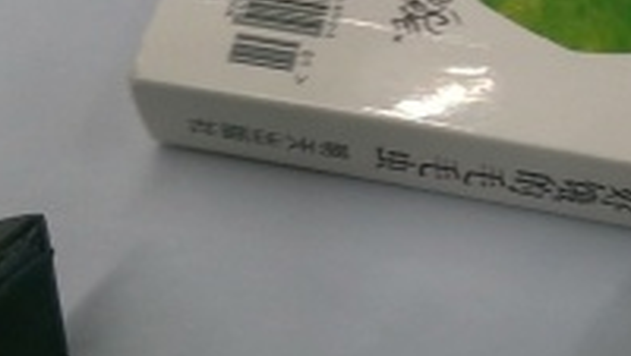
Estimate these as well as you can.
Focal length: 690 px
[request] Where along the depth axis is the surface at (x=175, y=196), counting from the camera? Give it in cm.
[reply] Roughly 10.7cm from the viewpoint.
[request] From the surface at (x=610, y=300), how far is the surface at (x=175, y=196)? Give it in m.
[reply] 0.067m
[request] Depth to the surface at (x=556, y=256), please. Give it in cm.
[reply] The surface at (x=556, y=256) sits about 9.9cm away.
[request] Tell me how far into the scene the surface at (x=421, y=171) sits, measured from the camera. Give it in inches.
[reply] About 4.0in.
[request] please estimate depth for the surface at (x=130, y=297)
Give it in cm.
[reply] About 10.0cm.
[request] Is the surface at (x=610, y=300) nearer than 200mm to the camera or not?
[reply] Yes.
